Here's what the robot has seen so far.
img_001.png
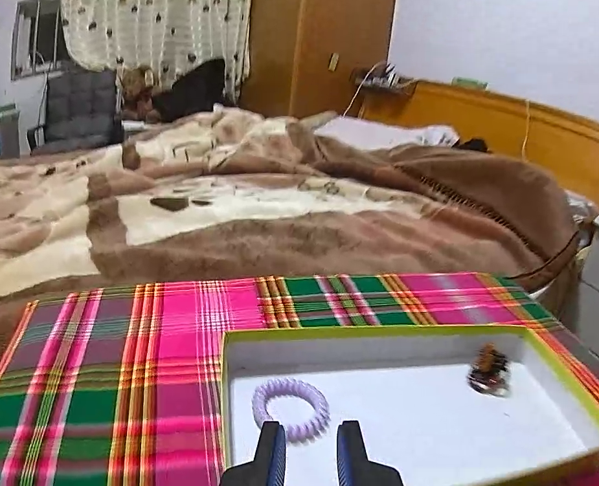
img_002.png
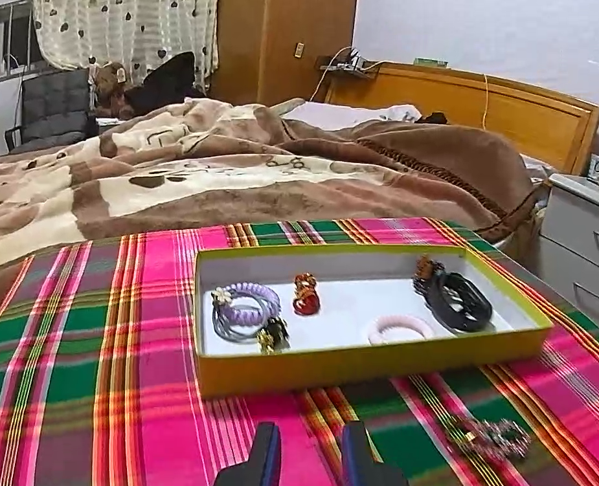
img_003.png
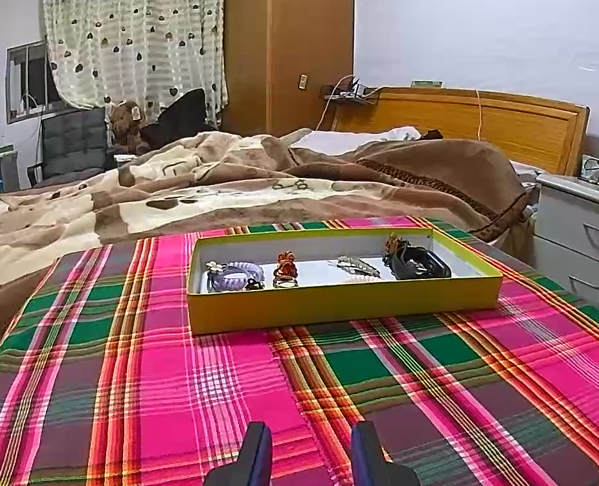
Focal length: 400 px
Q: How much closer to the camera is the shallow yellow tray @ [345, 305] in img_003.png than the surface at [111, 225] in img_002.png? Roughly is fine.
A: 314mm
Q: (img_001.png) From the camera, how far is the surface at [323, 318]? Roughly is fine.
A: about 368mm
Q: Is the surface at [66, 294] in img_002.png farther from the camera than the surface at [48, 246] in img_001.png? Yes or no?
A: no
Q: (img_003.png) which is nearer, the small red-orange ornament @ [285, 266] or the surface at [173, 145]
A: the small red-orange ornament @ [285, 266]
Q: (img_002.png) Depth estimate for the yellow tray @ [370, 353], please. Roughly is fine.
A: about 239mm
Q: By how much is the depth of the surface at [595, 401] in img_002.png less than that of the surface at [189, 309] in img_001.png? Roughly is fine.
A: 127mm
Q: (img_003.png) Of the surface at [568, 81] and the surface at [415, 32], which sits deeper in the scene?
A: the surface at [415, 32]
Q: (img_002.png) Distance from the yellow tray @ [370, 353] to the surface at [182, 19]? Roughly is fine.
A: about 2757mm
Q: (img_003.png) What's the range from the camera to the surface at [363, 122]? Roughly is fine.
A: about 2110mm
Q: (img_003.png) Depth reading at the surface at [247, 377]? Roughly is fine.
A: about 246mm
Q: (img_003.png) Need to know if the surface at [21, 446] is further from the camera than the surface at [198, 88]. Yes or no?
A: no
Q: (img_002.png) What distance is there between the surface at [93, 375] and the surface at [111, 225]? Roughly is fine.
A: about 447mm
